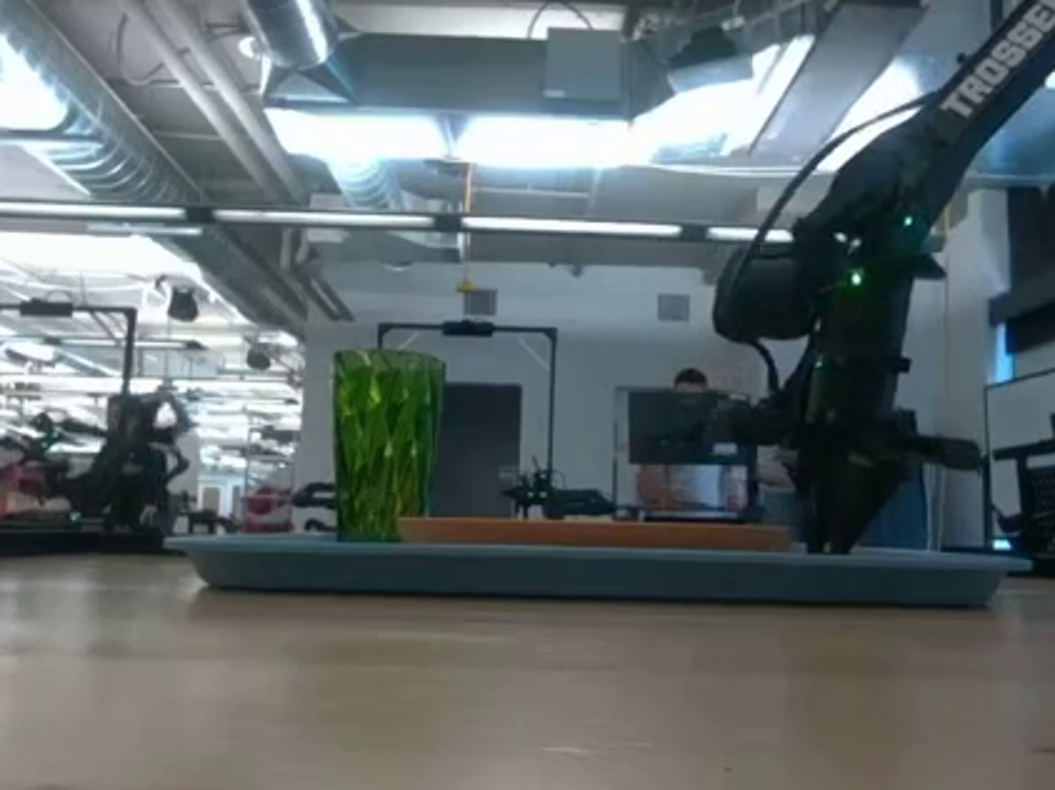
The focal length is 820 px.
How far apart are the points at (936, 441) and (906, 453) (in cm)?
2.3
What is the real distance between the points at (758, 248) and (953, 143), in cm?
14.1
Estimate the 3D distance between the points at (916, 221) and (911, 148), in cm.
4.8
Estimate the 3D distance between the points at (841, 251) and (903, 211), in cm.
6.1
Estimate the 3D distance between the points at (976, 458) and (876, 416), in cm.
7.6
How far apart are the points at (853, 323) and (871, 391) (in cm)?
4.6
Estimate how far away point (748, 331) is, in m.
0.61
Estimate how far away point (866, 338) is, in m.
0.54
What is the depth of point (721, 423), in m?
0.55
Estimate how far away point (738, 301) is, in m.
0.60
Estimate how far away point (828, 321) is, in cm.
55.8
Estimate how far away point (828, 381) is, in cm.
55.4
